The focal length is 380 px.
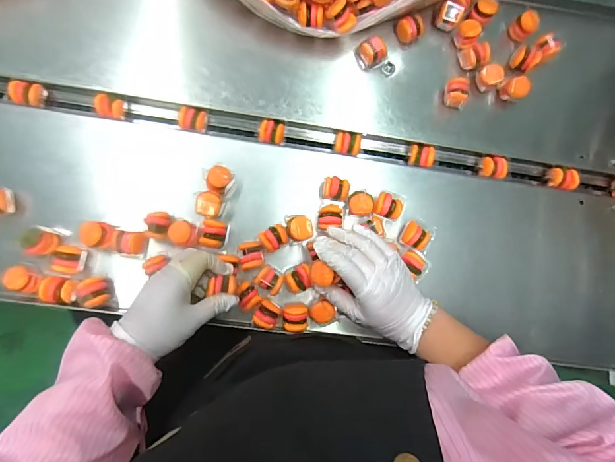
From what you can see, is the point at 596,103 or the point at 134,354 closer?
the point at 134,354

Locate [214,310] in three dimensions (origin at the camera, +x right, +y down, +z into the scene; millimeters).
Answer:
(-98, 83, 402)

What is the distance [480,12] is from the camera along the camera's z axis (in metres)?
0.52

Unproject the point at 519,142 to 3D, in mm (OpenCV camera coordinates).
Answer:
(442, -184, 799)

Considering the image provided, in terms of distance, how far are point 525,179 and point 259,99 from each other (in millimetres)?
402

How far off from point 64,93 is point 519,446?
0.60 m

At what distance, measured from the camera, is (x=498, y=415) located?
25.3 centimetres

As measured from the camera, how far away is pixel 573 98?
67.5cm

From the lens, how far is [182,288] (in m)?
0.38

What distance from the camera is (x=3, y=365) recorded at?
116.2 cm

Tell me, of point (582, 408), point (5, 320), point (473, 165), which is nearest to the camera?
point (582, 408)

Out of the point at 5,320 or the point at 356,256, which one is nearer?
the point at 356,256

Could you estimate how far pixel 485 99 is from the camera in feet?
1.78

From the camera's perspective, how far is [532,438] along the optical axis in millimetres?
227

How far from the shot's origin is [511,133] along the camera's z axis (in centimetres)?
80.6

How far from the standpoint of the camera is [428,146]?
1.687ft

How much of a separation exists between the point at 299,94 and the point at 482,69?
242 mm

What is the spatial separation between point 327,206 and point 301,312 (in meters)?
0.13

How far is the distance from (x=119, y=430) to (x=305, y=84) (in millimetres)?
435

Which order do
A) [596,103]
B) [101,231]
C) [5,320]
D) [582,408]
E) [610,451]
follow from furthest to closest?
[5,320], [596,103], [101,231], [582,408], [610,451]

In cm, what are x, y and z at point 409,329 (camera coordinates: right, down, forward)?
(11.2, 10.8, 42.0)

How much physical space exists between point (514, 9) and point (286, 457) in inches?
24.01

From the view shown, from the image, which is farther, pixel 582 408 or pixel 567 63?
pixel 567 63
